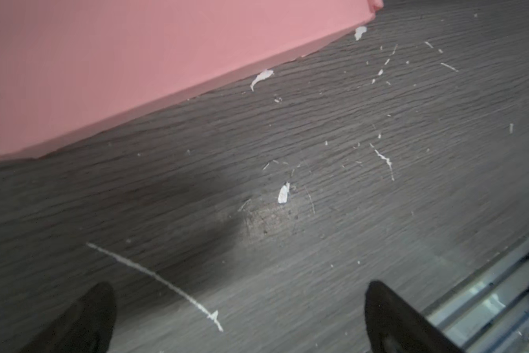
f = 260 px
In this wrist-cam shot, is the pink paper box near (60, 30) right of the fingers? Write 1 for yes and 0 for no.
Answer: 0
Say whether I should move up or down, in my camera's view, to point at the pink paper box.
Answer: up
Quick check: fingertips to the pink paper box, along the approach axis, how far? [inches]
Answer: ~0.7 inches
